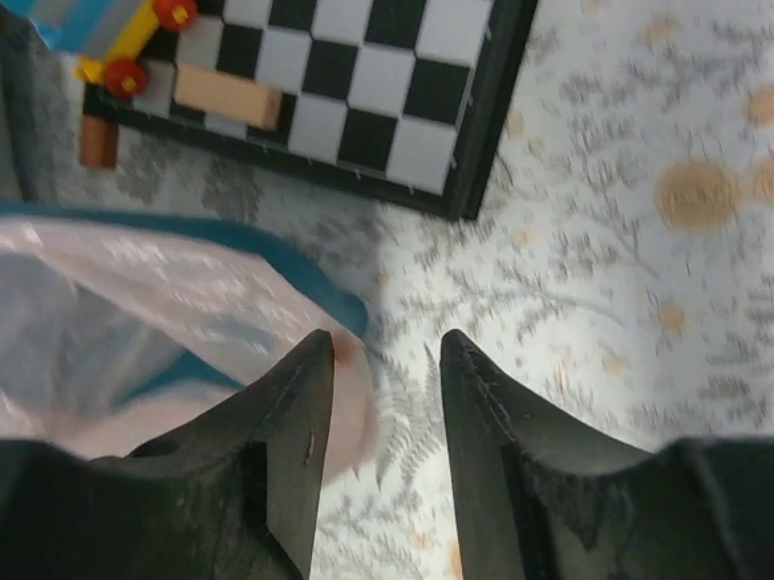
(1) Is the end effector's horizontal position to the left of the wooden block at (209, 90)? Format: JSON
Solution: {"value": false}
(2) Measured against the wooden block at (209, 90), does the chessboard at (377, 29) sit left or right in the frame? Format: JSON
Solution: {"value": "right"}
